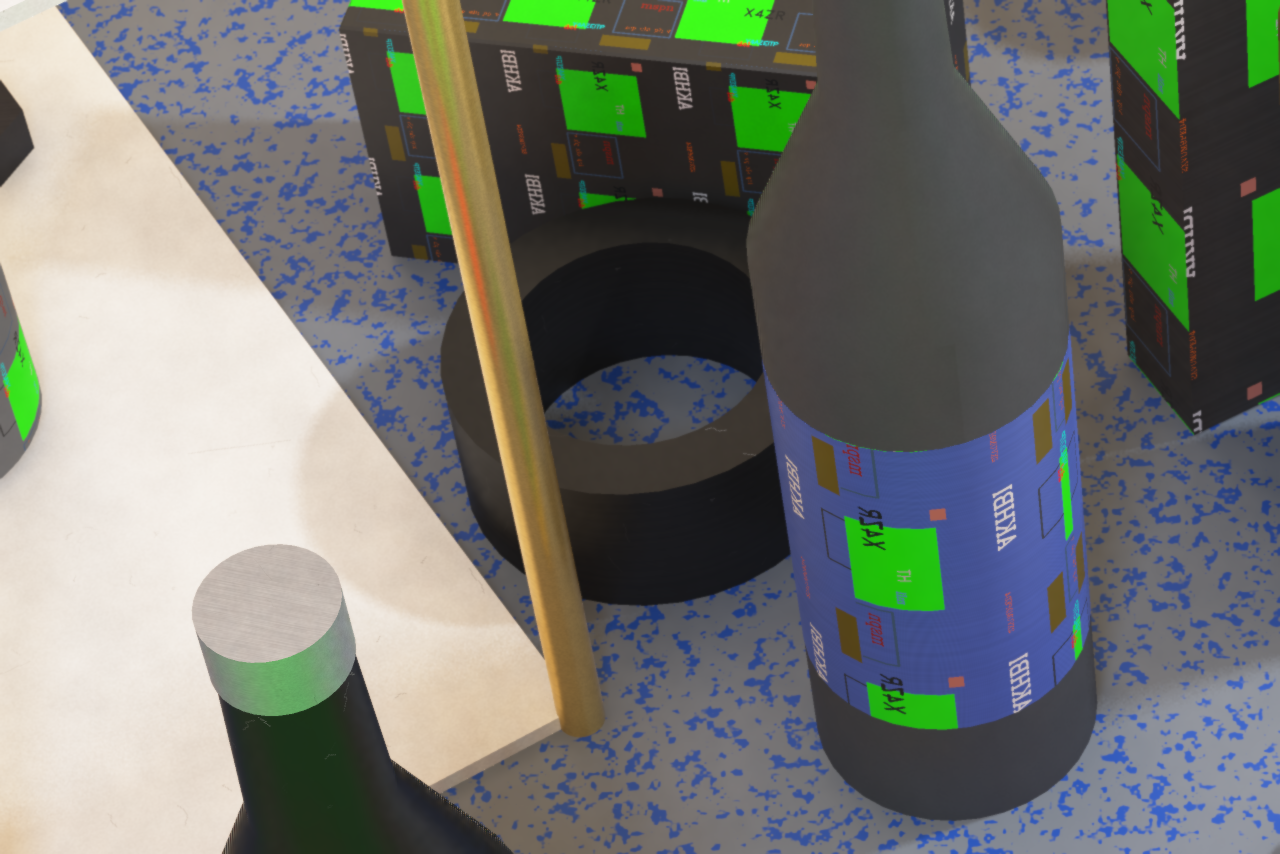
Comparing point column 289, row 498 with point column 1016, row 235, the nearer to the camera is point column 1016, row 235.
Weighing point column 987, row 167 against point column 406, row 716 for camera distance, the nearer is point column 987, row 167.
In camera coordinates, point column 158, row 476 has a depth of 134 cm.
